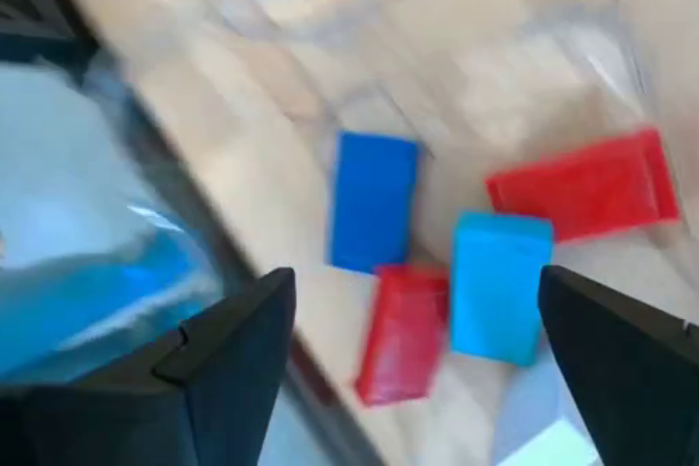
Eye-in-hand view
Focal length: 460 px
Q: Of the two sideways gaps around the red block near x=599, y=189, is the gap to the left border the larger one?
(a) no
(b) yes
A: b
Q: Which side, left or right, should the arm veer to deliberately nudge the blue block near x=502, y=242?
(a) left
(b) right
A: b
